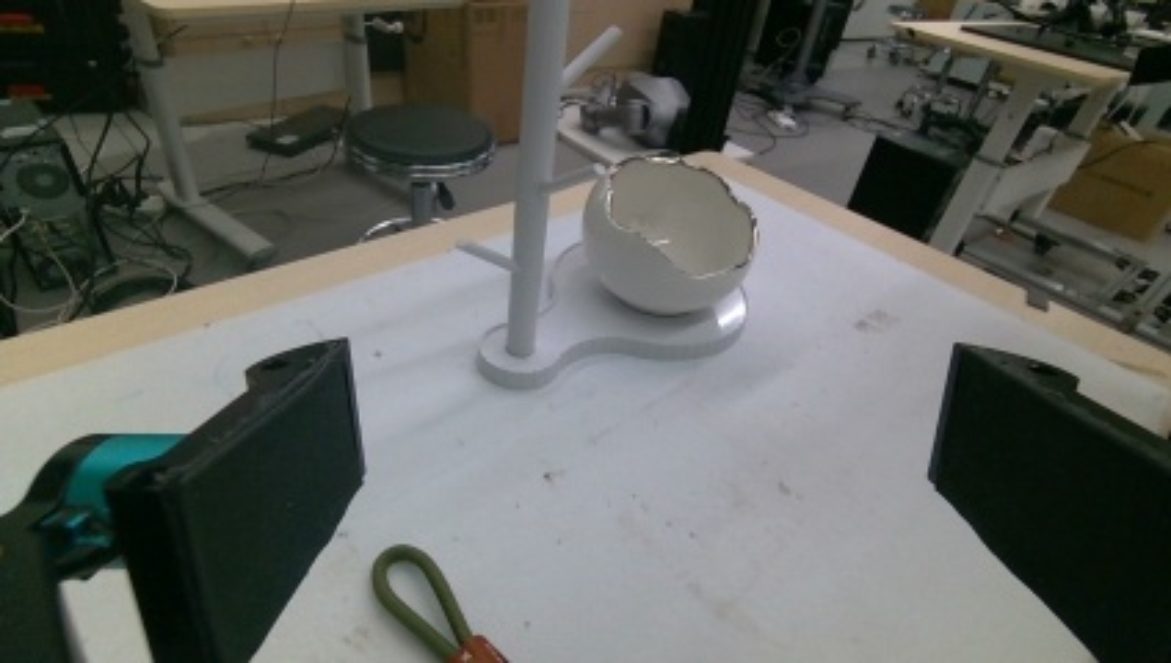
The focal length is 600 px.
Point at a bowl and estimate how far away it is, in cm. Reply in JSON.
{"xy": [669, 227], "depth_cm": 50.5}
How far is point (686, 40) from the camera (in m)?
3.037
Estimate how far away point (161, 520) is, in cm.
4.8
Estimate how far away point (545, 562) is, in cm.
30.7
